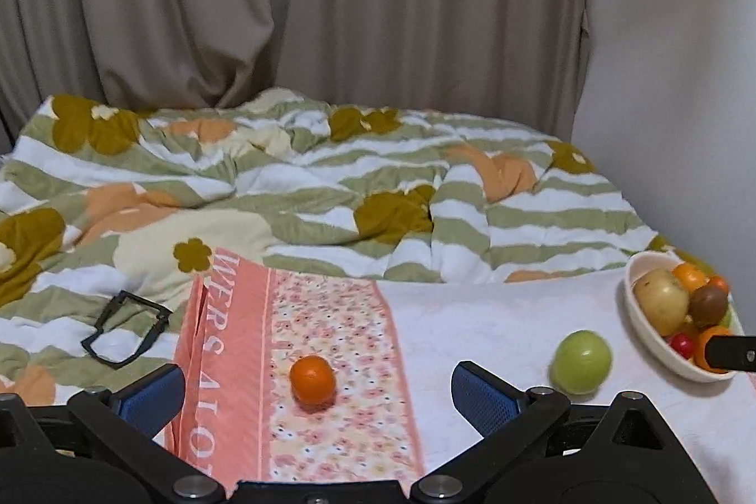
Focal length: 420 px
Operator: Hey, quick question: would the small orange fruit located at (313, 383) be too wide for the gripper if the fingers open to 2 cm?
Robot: Yes.
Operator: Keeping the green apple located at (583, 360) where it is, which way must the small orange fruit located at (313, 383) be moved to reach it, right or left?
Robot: Right.
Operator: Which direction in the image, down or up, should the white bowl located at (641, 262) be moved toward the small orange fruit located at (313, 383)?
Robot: Down.
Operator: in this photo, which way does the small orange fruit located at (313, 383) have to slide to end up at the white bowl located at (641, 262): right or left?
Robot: Right.
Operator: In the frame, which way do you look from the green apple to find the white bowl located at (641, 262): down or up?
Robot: Up.
